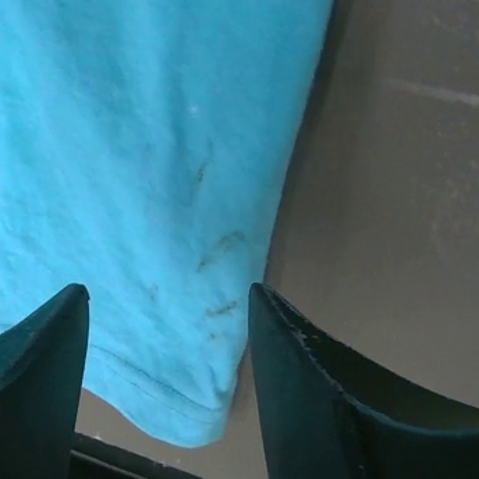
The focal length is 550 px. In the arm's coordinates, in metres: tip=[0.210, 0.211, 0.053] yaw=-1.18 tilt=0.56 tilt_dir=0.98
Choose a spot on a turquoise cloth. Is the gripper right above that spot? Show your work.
Turquoise cloth: at (39, 84)
Going straight down, the gripper lands at: (200, 247)
Offset right in the image ~ -0.057 m
Offset up in the image ~ 0.047 m
Image right, in the arm's axes = (cos(yaw), sin(yaw)) = (cos(-1.18), sin(-1.18)) = (0.381, -0.925)
Image up, in the arm's axes = (-sin(yaw), cos(yaw)) = (0.925, 0.381)
Move = offset right * image right + offset up * image up = -0.057 * (0.381, -0.925) + 0.047 * (0.925, 0.381) = (0.022, 0.071) m
Goal = tip + move = (0.210, 0.211) + (0.022, 0.071) = (0.232, 0.282) m
Length of the move = sqrt(0.022**2 + 0.071**2) = 0.074 m
Lined up (within 0.02 m)? 0.074 >= 0.02, so no
